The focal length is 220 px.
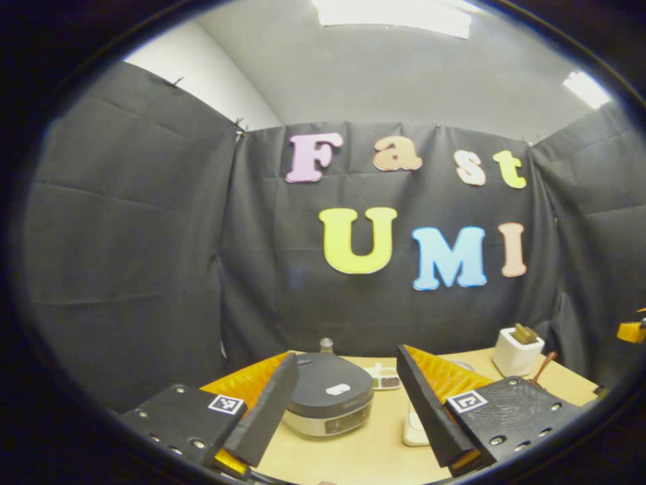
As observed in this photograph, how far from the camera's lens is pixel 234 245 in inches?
41.75

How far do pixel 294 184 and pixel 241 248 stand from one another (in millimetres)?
465

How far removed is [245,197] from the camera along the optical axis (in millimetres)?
1109

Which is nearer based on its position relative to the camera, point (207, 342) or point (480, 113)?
point (207, 342)

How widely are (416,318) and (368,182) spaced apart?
77.2 centimetres

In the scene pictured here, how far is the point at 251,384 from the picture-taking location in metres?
0.092

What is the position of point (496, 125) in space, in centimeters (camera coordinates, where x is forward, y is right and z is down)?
(147.9, 186.1, -153.9)

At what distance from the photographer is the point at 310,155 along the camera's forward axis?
111.0 centimetres

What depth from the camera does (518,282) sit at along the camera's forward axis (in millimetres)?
748

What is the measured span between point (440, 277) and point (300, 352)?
811 mm

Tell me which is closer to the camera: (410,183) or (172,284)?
(172,284)

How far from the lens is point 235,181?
1.134 m

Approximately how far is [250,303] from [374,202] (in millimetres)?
852

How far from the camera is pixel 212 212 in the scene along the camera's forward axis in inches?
40.81

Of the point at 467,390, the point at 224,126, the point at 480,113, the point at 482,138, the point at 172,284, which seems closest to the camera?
the point at 467,390

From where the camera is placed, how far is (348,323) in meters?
0.952

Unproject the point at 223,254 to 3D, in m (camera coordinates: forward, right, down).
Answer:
(1.063, -0.528, 0.066)
